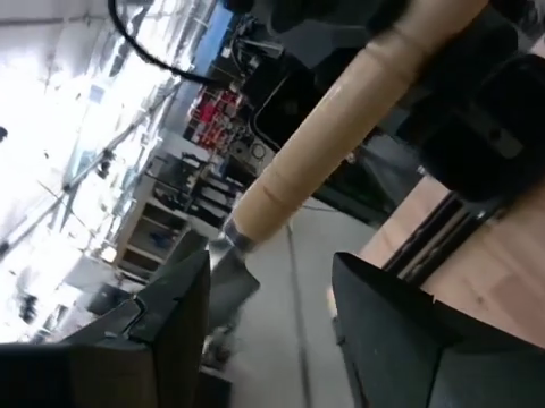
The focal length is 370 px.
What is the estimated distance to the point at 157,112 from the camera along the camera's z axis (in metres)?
5.015

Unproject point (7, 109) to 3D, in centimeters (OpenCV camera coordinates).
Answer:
(-268.2, -96.0, 351.7)

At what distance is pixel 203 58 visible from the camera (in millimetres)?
4900

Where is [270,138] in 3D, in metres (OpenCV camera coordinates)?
(-0.001, -0.038, 0.216)

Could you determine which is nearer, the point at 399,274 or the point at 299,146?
the point at 299,146

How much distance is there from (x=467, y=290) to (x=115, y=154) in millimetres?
5008

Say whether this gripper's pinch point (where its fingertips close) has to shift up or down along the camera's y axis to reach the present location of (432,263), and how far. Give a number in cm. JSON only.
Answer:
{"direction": "down", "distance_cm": 7.2}

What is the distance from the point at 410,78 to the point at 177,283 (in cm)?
8.6

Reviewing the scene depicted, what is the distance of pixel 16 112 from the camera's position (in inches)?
143.22

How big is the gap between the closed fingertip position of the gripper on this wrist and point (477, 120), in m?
0.129

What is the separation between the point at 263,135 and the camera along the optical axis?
0.706 ft

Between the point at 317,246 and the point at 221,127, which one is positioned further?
the point at 221,127

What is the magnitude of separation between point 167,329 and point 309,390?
2533mm

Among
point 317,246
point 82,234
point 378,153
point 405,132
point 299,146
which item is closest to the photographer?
point 299,146

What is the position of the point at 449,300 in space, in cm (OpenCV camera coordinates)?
(24.9, 13.8, 53.4)

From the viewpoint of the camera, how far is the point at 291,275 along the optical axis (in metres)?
3.433

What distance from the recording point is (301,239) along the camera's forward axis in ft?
11.778

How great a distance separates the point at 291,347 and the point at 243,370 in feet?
2.987

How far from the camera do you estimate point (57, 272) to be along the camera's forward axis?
4.358m

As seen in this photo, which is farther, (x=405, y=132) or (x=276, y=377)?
(x=276, y=377)

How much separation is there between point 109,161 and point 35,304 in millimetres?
2009

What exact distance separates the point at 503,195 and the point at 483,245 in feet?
1.284

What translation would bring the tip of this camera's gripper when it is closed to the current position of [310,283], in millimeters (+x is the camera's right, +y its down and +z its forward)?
(297, 625, 2874)

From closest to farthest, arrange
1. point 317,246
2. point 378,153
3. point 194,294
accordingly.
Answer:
point 194,294 → point 378,153 → point 317,246

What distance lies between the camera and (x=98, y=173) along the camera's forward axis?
4750 mm

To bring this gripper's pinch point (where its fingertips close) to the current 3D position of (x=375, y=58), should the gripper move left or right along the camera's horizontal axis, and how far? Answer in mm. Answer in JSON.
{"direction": "right", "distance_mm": 27}

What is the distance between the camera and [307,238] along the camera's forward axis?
11.435ft
